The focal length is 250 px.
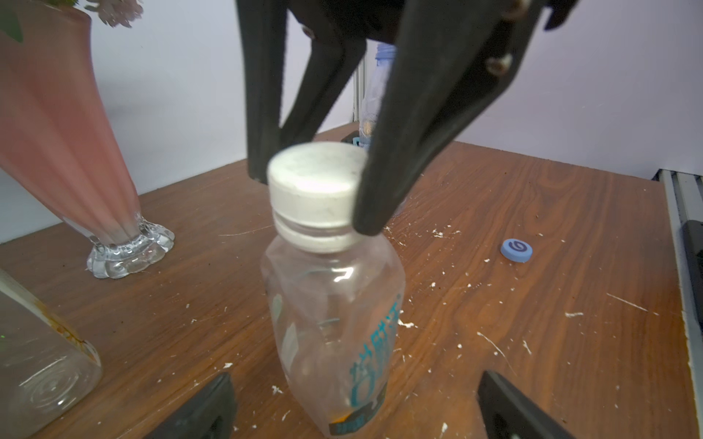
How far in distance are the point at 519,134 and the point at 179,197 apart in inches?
27.84

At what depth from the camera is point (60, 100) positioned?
20.5cm

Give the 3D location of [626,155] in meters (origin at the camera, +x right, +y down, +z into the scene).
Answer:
(0.520, -0.150, 0.465)

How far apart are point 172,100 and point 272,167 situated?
523mm

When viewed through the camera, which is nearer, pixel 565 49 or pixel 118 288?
pixel 118 288

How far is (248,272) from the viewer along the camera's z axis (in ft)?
0.948

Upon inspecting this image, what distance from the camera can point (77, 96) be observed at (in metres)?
0.213

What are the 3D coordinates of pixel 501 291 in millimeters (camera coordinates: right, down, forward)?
(157, 51, 259)

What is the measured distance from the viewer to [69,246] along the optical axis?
34.3 centimetres

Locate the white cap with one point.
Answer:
(316, 178)

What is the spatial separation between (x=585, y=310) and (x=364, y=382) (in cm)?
24.7

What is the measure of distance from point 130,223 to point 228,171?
0.849 feet

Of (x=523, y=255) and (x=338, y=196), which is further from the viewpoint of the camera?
(x=523, y=255)

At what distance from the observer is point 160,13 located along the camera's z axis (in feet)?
1.315

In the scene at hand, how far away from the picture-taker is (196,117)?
49.0 centimetres

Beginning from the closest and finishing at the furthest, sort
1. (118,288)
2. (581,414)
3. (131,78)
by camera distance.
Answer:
(581,414)
(118,288)
(131,78)

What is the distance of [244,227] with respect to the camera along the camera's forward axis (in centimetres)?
36.1

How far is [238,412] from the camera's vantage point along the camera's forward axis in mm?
180
